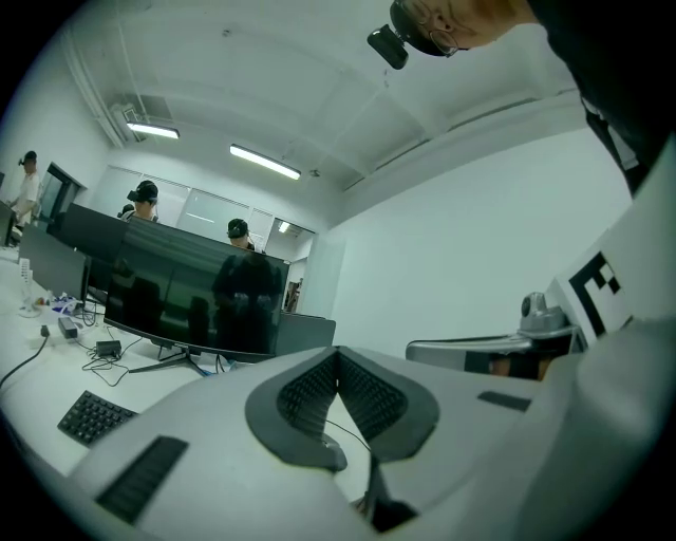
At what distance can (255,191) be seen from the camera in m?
2.59

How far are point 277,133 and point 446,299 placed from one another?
3407 mm

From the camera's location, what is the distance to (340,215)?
3402 millimetres

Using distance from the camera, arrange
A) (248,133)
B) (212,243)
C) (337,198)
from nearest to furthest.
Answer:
1. (212,243)
2. (248,133)
3. (337,198)

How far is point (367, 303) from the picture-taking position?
1.81 m

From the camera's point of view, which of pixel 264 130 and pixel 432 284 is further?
pixel 264 130

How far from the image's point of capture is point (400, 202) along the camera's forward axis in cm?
172.9

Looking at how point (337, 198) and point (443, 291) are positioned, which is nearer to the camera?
point (443, 291)

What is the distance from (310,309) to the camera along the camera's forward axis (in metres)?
3.02

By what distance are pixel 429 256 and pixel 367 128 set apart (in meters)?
2.11

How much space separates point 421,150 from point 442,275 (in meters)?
1.82

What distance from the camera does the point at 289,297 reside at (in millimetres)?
3125

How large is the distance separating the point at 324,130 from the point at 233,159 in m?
1.78

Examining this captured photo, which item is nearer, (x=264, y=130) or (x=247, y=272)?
(x=247, y=272)

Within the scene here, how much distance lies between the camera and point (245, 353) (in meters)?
0.45

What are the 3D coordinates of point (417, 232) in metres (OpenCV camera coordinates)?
(0.788, -0.360, 1.455)

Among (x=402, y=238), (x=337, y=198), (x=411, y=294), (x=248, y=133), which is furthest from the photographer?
(x=337, y=198)

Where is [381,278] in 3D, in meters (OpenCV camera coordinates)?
(0.487, 0.100, 1.723)

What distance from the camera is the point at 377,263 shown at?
1.84 m

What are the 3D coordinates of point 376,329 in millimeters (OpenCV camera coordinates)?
(408, 631, 1596)

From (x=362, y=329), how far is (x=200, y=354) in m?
1.60

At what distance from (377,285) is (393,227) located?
0.69 m

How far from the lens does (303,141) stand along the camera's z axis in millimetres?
2315
